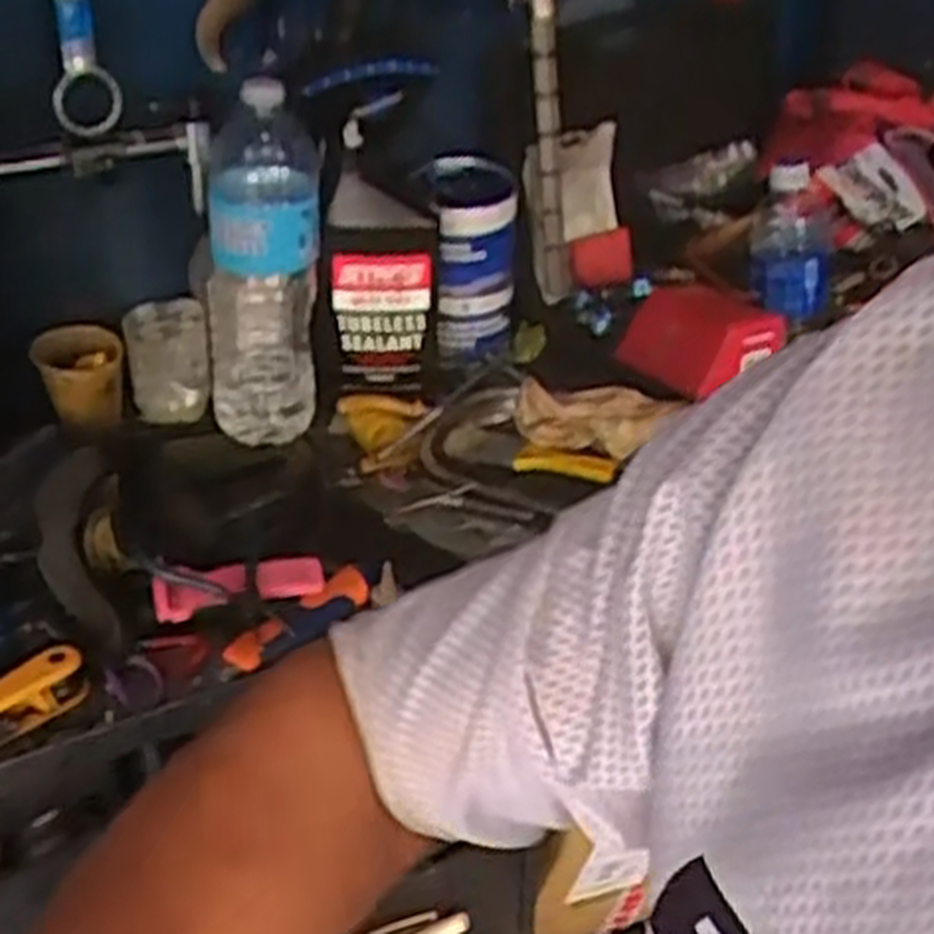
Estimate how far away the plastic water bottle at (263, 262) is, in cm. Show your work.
Opposite edges: (263, 76), (263, 445)
Physical size: about 30.8 cm
Size in pixels = 445 - 76 = 369 px
Focal length: about 1260 px
Depth = focal length * physical size / size in pixels = 1260 * 30.8 / 369 = 105.2 cm
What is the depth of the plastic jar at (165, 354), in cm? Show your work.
Opposite edges: (165, 299), (165, 425)
Physical size: about 11.3 cm
Size in pixels = 425 - 299 = 126 px
Depth = focal length * physical size / size in pixels = 1260 * 11.3 / 126 = 113.0 cm
